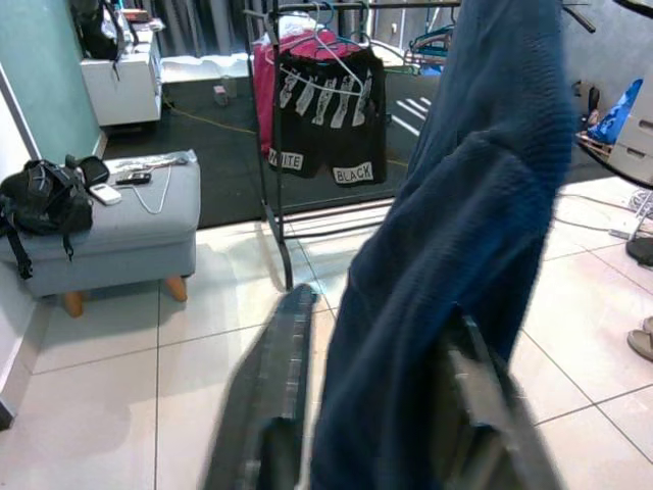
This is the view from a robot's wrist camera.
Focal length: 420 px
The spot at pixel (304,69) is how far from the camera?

Somewhere near 125.2 centimetres.

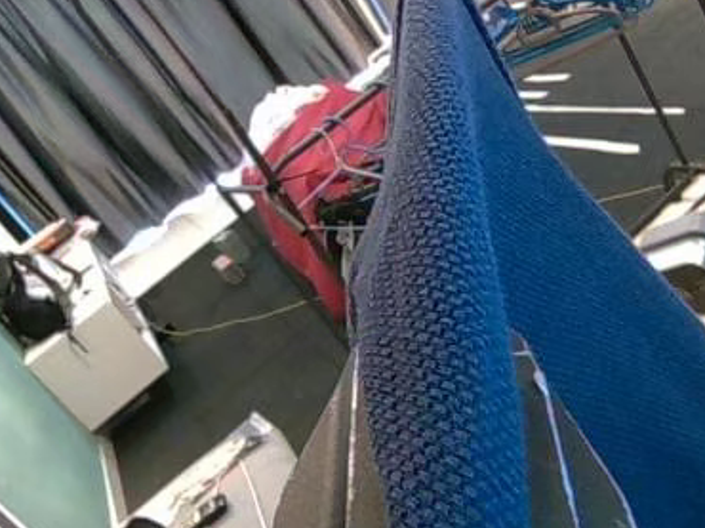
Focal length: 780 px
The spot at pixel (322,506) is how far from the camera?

Somewhere near 6.9 centimetres.

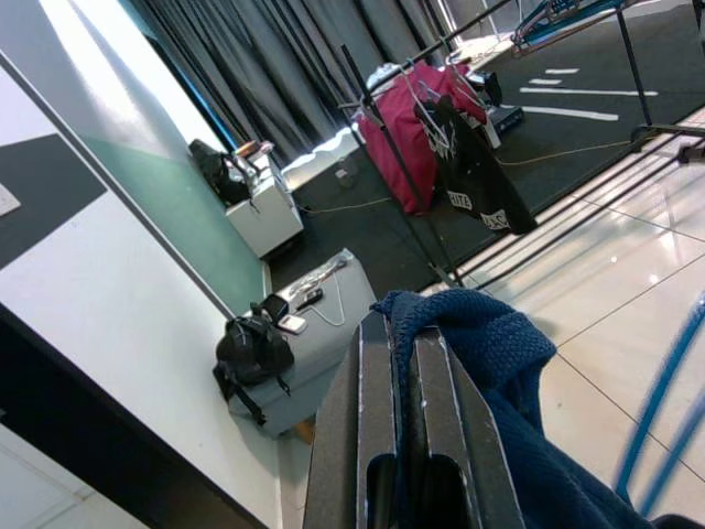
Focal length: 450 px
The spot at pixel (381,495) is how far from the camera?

Somewhere near 6.1 centimetres.

